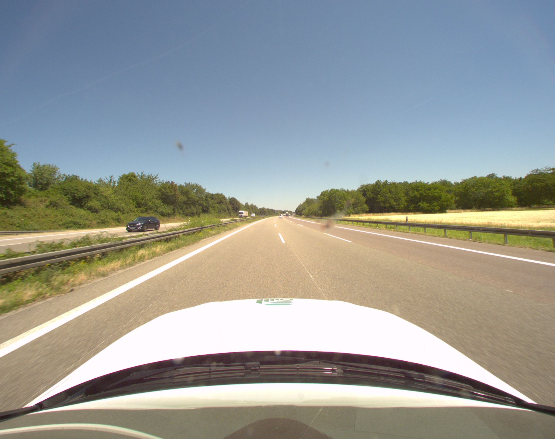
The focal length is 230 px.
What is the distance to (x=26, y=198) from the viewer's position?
2861 centimetres

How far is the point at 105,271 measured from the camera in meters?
6.19

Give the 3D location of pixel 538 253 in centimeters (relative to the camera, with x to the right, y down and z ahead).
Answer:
(1006, 127, 909)

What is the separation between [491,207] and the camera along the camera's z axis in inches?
3112

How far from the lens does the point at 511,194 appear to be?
7632 centimetres

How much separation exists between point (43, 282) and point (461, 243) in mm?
16363

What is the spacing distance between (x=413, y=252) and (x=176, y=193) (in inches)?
2573

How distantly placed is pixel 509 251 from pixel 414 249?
11.2ft

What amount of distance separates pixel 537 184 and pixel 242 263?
9478cm

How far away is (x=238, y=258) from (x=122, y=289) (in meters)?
3.90

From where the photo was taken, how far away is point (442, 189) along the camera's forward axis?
78003 mm

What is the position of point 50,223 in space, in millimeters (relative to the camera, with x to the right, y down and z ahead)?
(-27934, 485, 27121)

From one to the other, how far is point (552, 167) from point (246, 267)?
106 metres

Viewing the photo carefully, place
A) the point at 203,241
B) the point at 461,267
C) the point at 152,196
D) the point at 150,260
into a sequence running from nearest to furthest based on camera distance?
the point at 461,267 < the point at 150,260 < the point at 203,241 < the point at 152,196

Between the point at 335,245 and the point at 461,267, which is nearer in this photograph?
the point at 461,267

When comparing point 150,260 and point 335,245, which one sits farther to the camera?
point 335,245

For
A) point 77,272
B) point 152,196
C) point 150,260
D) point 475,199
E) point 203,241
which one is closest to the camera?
point 77,272

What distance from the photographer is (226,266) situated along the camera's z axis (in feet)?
22.6

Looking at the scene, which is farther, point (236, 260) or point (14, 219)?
point (14, 219)

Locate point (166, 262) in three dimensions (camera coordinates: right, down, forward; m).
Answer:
(-3.72, 1.40, 7.53)

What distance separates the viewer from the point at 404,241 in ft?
42.8

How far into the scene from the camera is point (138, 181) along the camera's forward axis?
5523 cm

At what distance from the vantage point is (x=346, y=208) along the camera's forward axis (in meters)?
77.4
